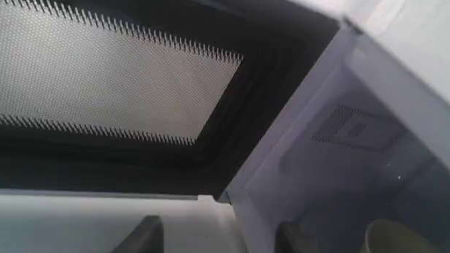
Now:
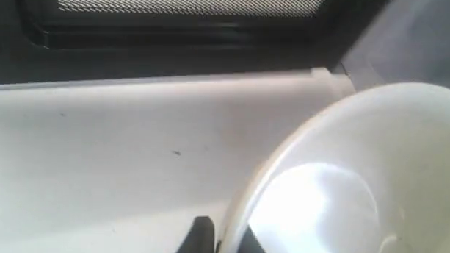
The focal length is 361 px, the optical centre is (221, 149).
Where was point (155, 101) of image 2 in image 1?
[17, 213]
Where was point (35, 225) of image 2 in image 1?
out of view
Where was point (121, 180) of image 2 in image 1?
out of view
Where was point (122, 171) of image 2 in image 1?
out of view
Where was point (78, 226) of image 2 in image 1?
out of view
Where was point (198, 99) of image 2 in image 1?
[67, 214]
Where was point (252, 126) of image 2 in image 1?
hidden
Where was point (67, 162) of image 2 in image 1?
out of view
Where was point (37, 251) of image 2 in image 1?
out of view
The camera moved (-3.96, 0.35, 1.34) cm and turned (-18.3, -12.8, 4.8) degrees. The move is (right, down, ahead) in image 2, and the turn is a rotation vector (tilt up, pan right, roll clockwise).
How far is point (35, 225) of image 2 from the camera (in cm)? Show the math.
In image 1: out of view, so can't triangulate
Depth ≈ 26.1 cm
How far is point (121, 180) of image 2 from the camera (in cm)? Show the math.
In image 1: out of view, so can't triangulate
Depth ≈ 29.0 cm
